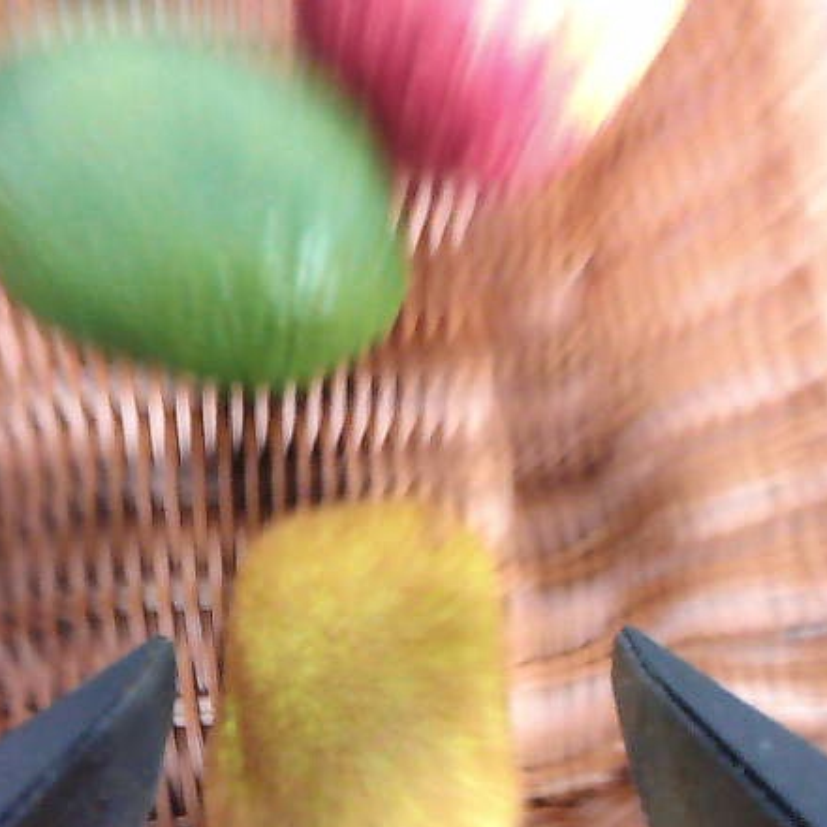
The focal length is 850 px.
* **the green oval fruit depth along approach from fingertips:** 38mm
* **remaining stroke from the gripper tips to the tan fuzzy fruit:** 10mm
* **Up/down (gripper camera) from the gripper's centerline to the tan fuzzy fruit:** down
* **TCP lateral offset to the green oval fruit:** left: 36mm
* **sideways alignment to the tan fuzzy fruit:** left: 6mm
